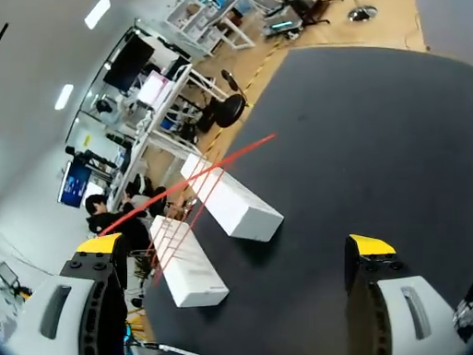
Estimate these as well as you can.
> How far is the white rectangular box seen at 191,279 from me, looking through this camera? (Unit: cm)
about 34.0 centimetres
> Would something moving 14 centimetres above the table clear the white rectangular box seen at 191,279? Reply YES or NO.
YES
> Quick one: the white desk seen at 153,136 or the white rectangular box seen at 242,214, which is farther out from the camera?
the white desk
